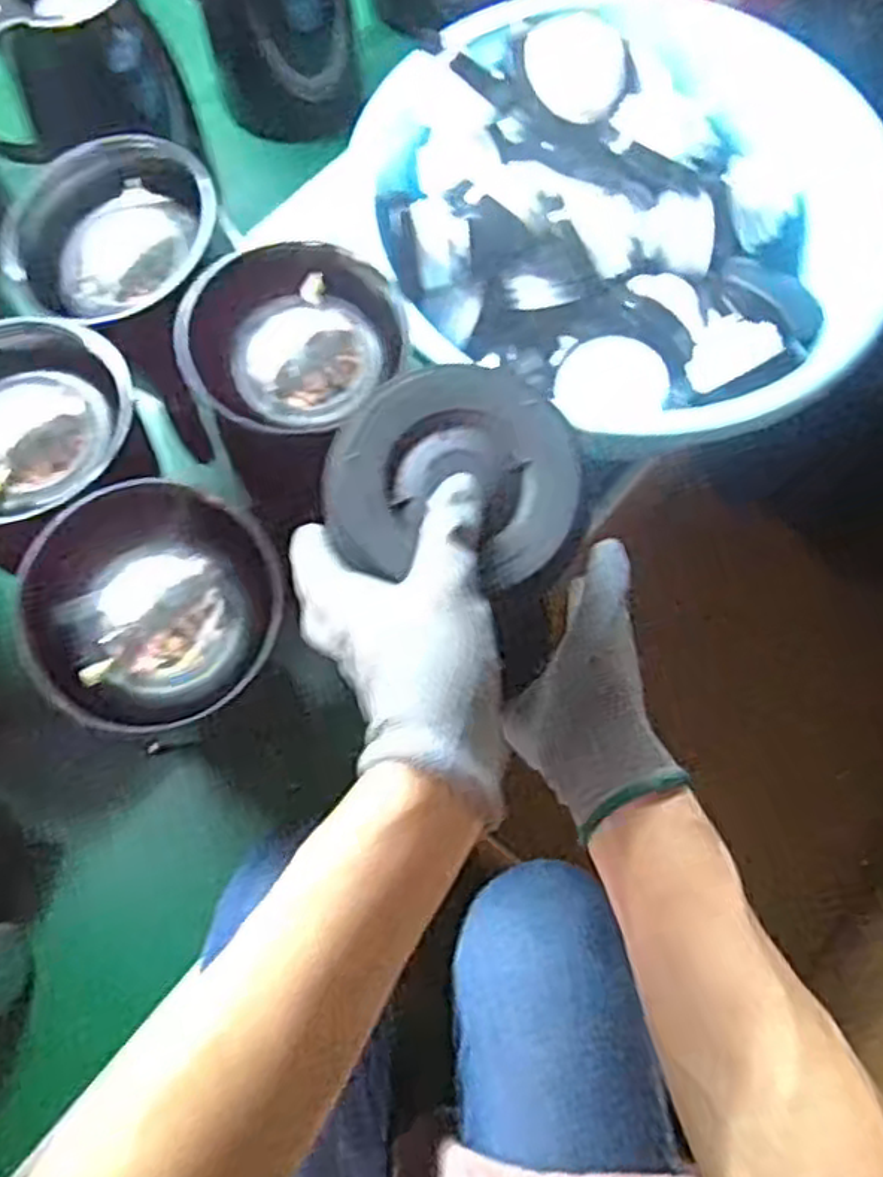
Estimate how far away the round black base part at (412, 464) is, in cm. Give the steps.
Opposite edges: (322, 479), (584, 479)
True size: about 12.1 cm
Size in pixels = 584 - 322 = 262 px
Focal length: about 910 px
Distance from the camera = focal length * true size / size in pixels = 910 * 12.1 / 262 = 42.0 cm
